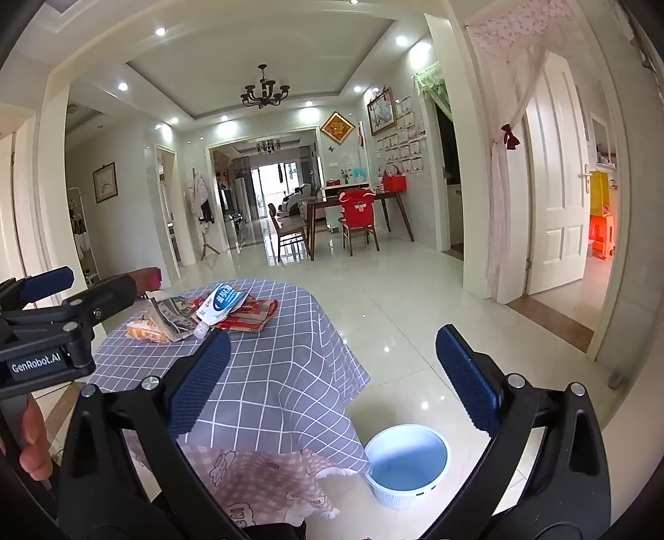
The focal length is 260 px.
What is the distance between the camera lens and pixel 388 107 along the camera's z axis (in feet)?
10.169

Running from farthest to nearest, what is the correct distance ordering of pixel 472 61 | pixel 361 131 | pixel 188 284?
pixel 361 131 → pixel 188 284 → pixel 472 61

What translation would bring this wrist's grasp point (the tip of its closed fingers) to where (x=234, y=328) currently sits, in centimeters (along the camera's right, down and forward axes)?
(-17.1, 8.7, 27.7)

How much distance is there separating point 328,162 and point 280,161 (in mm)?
1030

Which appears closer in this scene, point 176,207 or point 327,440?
point 327,440

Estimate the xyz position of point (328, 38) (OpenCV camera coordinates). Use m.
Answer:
(-0.046, -2.434, 2.063)

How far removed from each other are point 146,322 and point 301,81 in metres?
3.935

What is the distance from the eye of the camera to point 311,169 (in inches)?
194.73

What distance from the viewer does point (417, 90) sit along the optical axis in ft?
7.533

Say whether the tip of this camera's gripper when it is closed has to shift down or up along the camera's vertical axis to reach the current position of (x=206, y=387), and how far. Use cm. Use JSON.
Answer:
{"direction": "down", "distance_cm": 1.9}

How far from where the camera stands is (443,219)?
2.706 meters

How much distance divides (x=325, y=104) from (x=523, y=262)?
13.658 ft

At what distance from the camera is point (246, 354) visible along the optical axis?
348mm

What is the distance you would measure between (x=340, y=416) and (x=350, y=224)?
2.756 m

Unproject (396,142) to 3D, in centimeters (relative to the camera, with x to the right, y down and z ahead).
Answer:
(87.0, -155.6, 316.2)

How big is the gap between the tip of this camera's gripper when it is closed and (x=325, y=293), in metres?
2.077

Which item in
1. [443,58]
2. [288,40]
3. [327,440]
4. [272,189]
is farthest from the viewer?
[272,189]

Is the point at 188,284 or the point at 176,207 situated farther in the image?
the point at 176,207

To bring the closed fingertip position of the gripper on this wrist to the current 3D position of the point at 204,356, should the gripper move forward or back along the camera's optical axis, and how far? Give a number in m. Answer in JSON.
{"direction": "back", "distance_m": 0.037}

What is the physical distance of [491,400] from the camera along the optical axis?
60 millimetres

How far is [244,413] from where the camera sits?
243 millimetres

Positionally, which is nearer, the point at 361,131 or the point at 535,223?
the point at 535,223

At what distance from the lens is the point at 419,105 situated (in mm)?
2402

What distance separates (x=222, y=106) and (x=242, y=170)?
1.502 meters

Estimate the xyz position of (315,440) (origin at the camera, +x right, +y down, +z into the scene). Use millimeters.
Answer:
(-28, 299, 337)

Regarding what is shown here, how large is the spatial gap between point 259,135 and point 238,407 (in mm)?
4672

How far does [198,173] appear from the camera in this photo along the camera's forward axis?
3.750m
